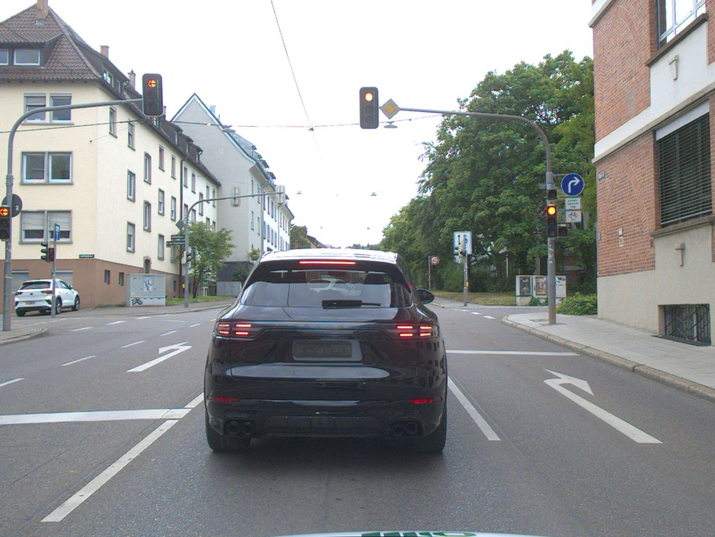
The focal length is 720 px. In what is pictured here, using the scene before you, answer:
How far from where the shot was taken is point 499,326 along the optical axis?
2023 cm

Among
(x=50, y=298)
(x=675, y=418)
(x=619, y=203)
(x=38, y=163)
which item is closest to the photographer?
(x=675, y=418)

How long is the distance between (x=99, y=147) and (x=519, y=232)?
22.7 m

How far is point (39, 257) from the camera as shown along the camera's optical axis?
3727 centimetres

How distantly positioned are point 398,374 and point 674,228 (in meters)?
11.4

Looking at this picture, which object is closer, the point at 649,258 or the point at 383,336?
the point at 383,336

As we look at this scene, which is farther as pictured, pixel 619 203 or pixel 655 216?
pixel 619 203

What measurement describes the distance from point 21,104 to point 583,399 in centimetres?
3651

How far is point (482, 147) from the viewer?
41.6m

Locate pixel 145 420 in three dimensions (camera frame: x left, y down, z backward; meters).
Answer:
(2.11, 1.44, -7.29)

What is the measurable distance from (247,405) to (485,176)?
39.6 meters

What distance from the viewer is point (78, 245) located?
37296mm

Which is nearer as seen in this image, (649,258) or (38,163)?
(649,258)

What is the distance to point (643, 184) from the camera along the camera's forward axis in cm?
1663

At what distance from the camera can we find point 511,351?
45.8ft

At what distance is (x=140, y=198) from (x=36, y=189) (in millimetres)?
7737

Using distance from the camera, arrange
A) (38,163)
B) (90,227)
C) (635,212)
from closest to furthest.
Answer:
(635,212)
(90,227)
(38,163)

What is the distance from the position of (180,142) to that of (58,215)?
23576 mm

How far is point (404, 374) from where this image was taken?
5385mm

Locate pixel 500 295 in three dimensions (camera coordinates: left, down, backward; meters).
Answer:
(-8.62, 1.55, -43.17)

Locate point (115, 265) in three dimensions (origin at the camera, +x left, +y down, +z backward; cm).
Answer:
(1325, -15, -3989)

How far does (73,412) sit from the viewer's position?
26.3 feet

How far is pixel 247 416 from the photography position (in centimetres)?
534
